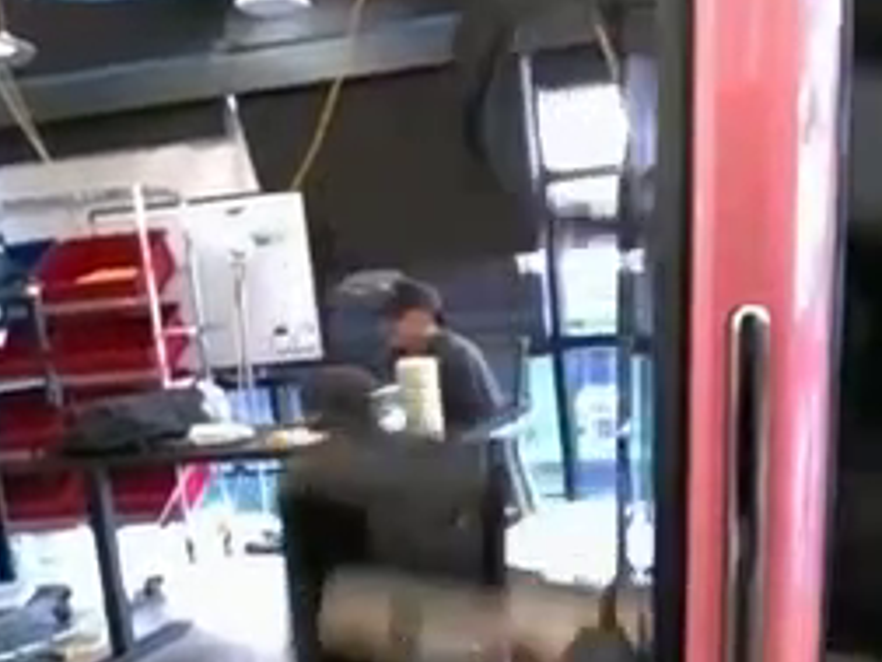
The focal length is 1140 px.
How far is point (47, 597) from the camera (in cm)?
458.5
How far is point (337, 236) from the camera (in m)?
4.91
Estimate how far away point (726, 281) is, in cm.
6.6
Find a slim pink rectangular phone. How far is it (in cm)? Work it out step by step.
Position in the image: (771, 124)
Opposite edges: (660, 485), (828, 487)
Span in the image = √((828 - 660)² + (487 - 485)²) = 168 px
Real span ≈ 1.0 cm
Distance = focal length × real span / span in the image = 1140 × 1.0 / 168 = 6.8 cm
